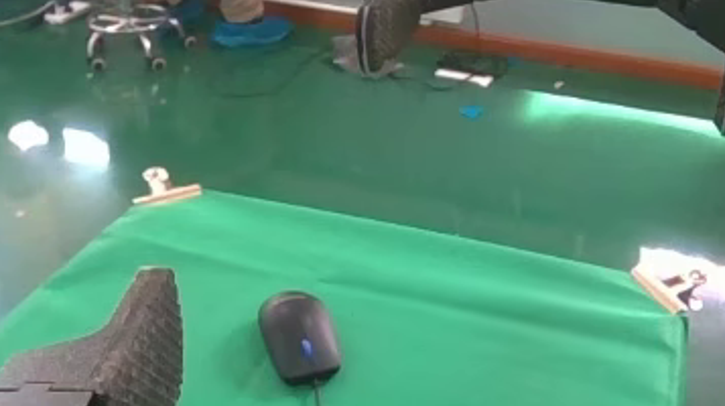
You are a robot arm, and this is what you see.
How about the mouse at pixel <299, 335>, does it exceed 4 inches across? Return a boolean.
false
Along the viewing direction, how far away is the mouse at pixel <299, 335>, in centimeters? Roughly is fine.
around 74 centimeters
